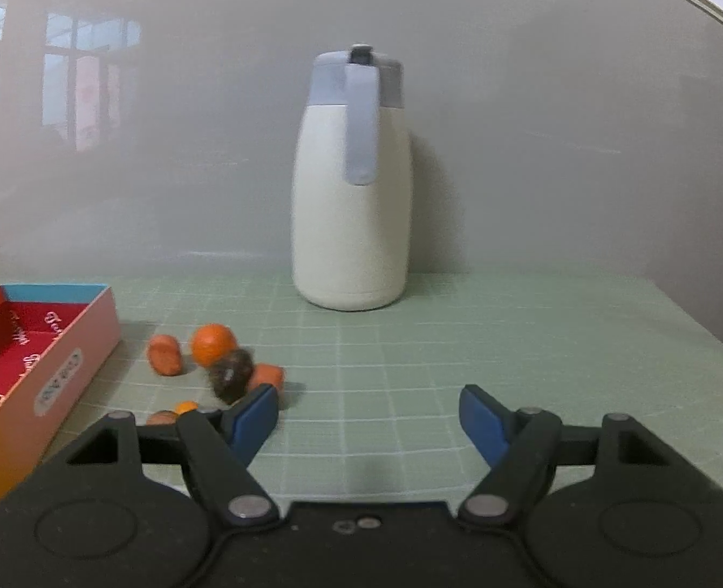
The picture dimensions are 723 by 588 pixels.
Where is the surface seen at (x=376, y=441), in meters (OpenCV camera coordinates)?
(0.010, 0.098, 0.255)

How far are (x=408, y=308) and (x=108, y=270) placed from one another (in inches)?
17.75

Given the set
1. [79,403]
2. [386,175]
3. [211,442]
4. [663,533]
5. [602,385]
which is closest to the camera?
[663,533]

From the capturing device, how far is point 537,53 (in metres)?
0.430

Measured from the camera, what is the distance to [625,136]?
1.550ft

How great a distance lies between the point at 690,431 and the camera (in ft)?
0.769

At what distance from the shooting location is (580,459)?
0.265 feet

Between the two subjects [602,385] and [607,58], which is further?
[607,58]

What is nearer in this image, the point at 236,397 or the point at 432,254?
the point at 236,397

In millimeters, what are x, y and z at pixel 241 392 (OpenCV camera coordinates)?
(-85, 69, 269)

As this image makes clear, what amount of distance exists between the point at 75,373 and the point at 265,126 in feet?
1.181

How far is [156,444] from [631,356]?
1.378 feet

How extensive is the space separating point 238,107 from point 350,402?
0.386 meters

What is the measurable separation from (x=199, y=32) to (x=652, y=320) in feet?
2.282

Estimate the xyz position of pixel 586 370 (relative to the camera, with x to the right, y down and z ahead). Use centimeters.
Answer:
(20.8, 7.0, 32.5)

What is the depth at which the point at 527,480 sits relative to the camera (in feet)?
0.203

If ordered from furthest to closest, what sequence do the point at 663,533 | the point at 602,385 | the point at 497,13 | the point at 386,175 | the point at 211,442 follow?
1. the point at 497,13
2. the point at 386,175
3. the point at 602,385
4. the point at 211,442
5. the point at 663,533

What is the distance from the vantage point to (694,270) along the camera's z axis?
0.564 meters

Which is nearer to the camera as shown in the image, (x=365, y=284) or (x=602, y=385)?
(x=602, y=385)

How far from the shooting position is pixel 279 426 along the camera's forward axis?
0.865 feet

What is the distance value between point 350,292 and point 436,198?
19.0 centimetres

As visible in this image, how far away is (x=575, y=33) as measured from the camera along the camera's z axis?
41.4 cm

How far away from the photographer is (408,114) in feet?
1.521
